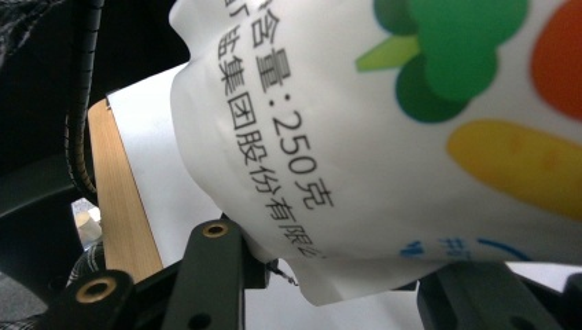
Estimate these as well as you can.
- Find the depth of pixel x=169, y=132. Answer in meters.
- It's roughly 0.282 meters from the lens.
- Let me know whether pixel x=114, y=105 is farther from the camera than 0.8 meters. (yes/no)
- No
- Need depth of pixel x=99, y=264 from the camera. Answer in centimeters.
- Depth: 30.3 centimeters.
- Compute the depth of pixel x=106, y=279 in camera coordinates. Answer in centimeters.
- It's about 5.9 centimeters away.
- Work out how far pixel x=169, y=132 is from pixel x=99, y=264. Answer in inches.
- Somewhere around 6.2 inches.
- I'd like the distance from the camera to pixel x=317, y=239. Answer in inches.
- Its depth is about 2.4 inches.
